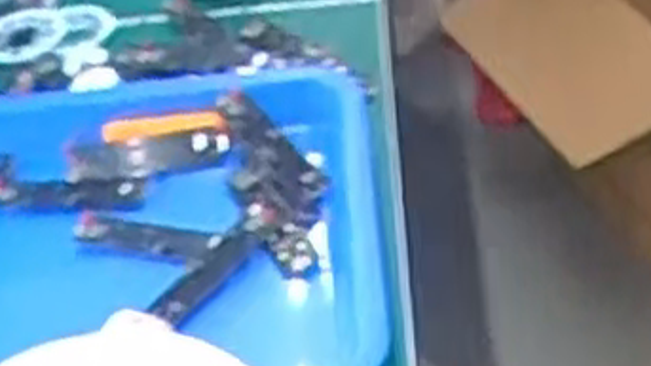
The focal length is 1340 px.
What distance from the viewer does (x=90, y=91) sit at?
81.4 centimetres

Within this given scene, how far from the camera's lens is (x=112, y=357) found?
0.58 metres

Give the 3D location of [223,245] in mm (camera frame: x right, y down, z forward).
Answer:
(-55, 34, 718)

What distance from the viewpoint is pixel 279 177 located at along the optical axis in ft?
2.47

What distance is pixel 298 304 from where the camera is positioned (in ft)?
2.22

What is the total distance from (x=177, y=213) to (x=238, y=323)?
0.318 feet

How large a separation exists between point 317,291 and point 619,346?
1.02 metres

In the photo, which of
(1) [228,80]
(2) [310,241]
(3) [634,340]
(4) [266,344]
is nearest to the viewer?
(4) [266,344]

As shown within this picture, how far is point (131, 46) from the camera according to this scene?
0.88 metres

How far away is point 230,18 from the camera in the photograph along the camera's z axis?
0.92 meters

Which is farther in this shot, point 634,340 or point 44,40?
point 634,340

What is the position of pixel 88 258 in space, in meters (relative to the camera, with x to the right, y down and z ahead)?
(-0.129, 0.041, 0.723)

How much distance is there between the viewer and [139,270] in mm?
715

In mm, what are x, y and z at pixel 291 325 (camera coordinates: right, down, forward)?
(-17, 71, 666)

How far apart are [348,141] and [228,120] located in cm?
7.1

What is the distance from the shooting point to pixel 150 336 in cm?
58.9

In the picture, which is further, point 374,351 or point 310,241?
point 310,241

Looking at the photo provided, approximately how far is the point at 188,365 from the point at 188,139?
0.705 ft

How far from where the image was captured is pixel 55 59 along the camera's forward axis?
2.862ft

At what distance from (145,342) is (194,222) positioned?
160 mm

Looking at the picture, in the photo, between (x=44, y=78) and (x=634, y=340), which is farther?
(x=634, y=340)

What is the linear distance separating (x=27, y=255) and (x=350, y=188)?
18.3 cm

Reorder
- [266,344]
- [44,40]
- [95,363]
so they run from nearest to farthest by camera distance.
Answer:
1. [95,363]
2. [266,344]
3. [44,40]
